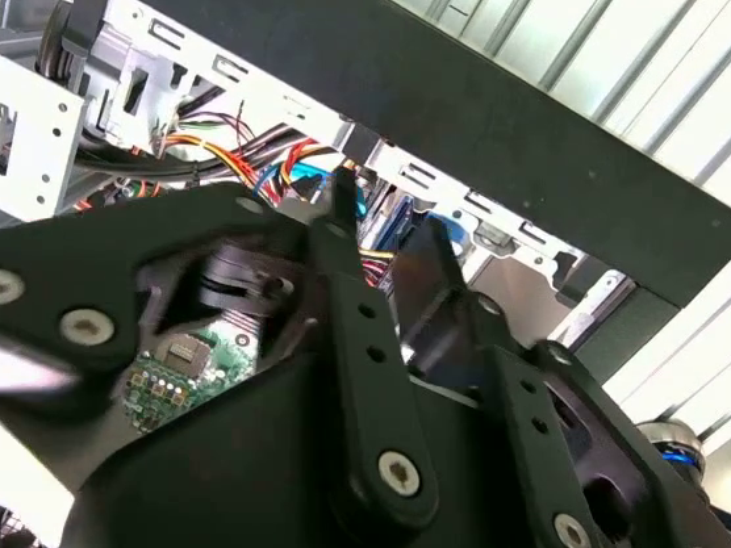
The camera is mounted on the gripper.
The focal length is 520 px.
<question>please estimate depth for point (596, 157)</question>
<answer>About 16.1 centimeters.</answer>
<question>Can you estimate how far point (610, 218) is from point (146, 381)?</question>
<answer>approx 39.5 centimeters</answer>
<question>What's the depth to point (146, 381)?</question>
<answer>About 44.1 centimeters.</answer>
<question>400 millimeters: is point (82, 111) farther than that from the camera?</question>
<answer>no</answer>
